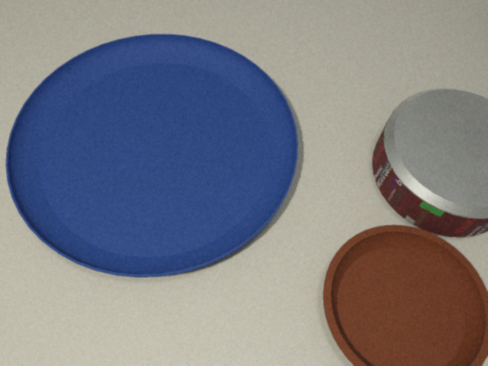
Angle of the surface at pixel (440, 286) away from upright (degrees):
90
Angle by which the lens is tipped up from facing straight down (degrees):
29
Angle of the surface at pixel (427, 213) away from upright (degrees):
0
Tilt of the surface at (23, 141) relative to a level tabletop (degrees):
38
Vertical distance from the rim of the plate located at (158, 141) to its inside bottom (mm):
12
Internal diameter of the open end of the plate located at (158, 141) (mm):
166
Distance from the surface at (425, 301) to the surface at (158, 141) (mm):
177
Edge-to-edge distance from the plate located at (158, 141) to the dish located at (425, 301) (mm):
38
